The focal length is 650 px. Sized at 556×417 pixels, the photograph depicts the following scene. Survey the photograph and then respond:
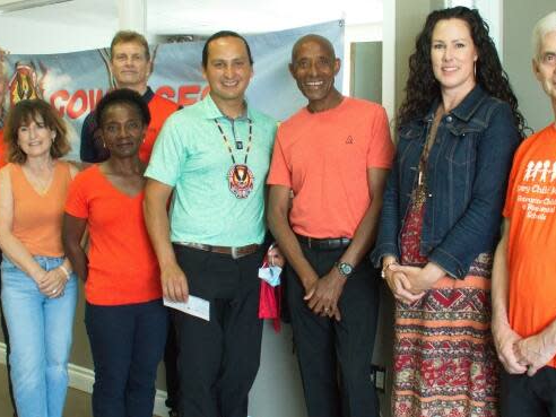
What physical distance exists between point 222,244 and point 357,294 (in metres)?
0.49

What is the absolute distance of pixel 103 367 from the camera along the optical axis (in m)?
2.32

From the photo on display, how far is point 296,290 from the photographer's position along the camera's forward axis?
7.52ft

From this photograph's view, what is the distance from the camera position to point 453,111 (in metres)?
1.87

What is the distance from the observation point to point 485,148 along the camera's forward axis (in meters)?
1.80

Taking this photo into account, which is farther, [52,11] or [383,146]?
[52,11]

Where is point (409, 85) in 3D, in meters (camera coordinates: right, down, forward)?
(0.42, -0.39, 2.08)

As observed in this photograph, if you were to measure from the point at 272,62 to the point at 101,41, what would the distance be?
1220 mm

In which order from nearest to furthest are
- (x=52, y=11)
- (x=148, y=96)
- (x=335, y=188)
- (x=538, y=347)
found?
(x=538, y=347) → (x=335, y=188) → (x=148, y=96) → (x=52, y=11)

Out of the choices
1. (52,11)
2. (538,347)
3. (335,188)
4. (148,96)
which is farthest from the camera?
(52,11)

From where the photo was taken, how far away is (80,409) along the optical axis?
3316 millimetres

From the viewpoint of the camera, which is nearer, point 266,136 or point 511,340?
point 511,340

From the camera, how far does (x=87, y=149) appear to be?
2.78m

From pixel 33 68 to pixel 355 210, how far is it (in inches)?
93.3

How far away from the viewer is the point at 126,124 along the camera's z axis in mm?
2311

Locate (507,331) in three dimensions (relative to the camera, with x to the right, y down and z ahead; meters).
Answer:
(0.58, 0.31, 1.63)

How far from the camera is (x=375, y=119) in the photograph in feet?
7.29

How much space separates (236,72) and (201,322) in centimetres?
87

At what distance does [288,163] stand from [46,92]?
1.96 m

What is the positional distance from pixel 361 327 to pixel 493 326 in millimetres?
588

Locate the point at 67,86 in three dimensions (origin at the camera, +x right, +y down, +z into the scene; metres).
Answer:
(-1.14, -0.66, 3.54)

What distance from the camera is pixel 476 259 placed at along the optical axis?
1847 mm

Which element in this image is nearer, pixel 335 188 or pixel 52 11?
pixel 335 188
